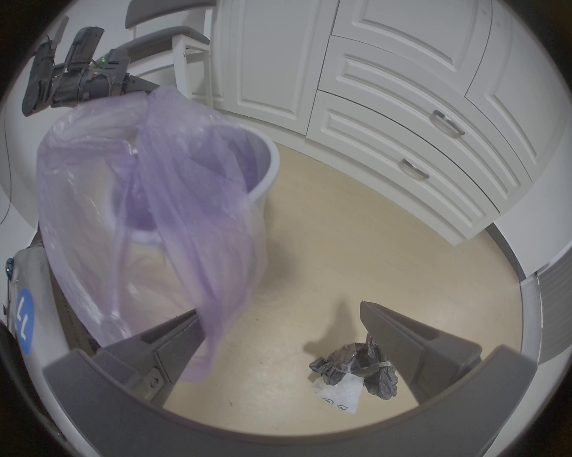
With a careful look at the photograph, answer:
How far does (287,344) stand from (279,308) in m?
0.074

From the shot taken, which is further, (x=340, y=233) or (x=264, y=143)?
(x=340, y=233)

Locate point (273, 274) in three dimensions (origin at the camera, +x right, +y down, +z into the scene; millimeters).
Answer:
(-27, 103, 343)

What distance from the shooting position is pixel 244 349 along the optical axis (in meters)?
0.248

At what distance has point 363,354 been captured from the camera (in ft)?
0.579

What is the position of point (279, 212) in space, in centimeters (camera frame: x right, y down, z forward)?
(-1.7, -4.8, 43.9)

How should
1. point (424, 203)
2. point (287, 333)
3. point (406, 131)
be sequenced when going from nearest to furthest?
point (287, 333) → point (406, 131) → point (424, 203)

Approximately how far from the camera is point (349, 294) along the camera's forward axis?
1.099 ft

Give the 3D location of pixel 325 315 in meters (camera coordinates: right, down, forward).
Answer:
(0.087, 0.188, 0.305)

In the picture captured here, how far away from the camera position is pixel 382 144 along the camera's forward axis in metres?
0.410

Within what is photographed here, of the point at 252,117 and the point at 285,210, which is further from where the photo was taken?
the point at 252,117

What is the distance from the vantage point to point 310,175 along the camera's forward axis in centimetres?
54.5

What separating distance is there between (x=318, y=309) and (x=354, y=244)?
20.6cm

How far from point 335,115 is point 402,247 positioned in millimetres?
484

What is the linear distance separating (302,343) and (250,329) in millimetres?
107

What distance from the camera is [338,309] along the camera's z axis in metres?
0.315

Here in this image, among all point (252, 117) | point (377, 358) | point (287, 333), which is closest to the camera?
point (377, 358)

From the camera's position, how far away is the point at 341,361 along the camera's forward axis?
0.188m

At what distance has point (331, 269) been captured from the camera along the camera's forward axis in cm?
36.5

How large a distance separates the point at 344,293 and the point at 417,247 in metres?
0.348

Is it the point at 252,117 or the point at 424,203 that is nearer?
the point at 424,203

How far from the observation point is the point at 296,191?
49.0cm

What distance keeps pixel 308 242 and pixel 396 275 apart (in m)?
0.276
